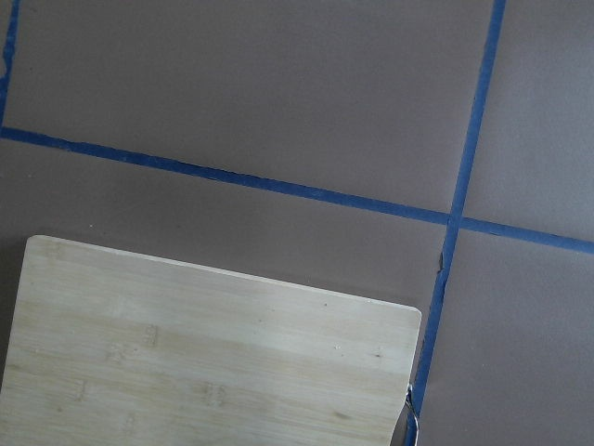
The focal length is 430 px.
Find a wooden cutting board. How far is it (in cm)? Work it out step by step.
Position in the image: (136, 348)
Endpoints: (11, 338), (401, 407)
Apparent size = sqrt((401 - 11)^2 + (407 - 338)^2) = 396 px
Real size ≈ 33.2 cm
Distance from the camera = focal length * real size / apparent size = 430 * 33.2 / 396 = 36.1 cm
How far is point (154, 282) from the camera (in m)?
0.359
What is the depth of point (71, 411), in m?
0.357
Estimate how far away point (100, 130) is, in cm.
37.0
